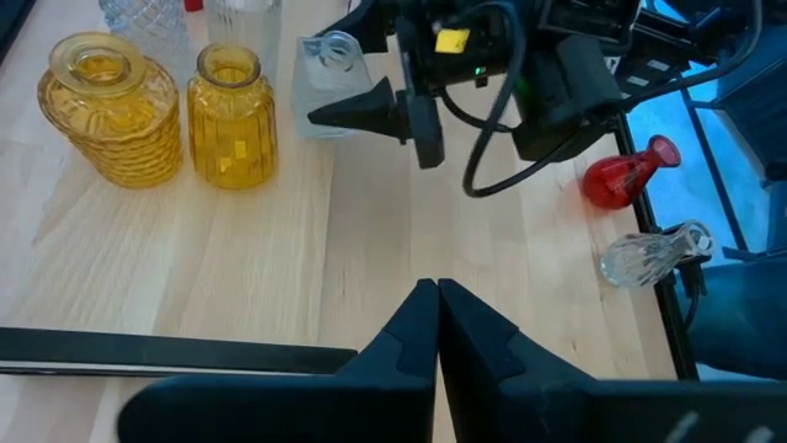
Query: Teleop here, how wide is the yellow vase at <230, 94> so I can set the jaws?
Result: It measures about 5.3cm.
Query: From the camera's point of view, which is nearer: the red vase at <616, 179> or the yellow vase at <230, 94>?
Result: That would be the yellow vase.
